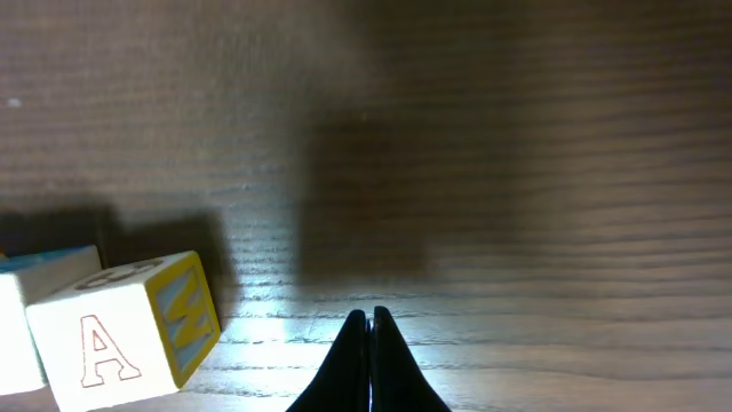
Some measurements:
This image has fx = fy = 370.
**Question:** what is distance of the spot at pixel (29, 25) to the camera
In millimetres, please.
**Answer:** 109

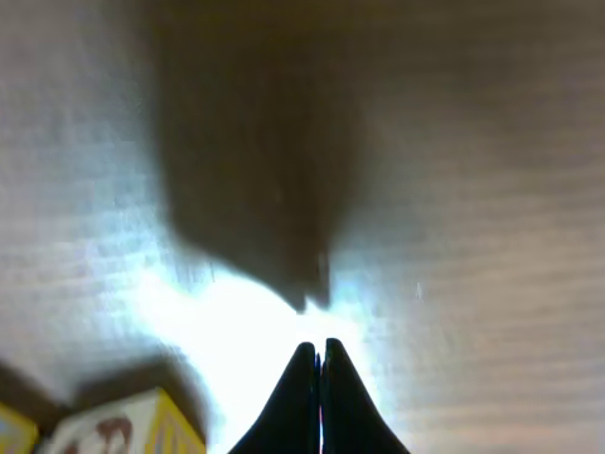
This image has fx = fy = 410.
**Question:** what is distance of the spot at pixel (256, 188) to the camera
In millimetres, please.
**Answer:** 91

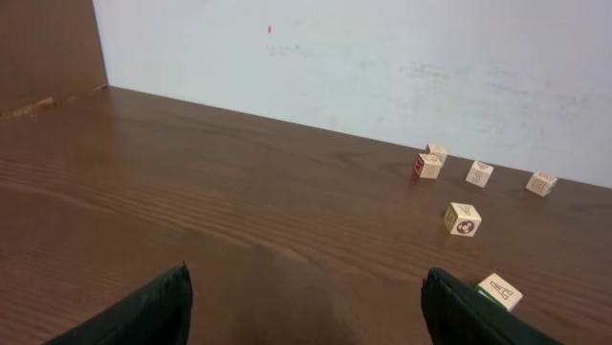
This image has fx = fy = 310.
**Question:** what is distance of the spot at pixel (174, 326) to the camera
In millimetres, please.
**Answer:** 85

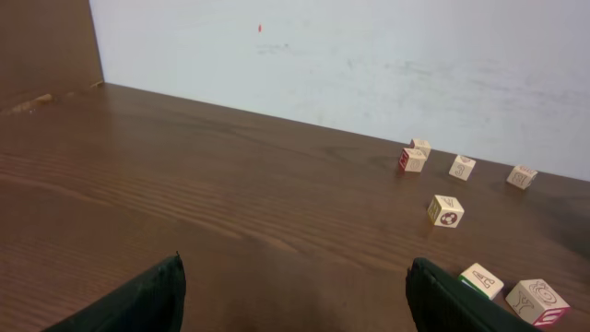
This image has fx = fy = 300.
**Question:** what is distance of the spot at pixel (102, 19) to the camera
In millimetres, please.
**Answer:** 594

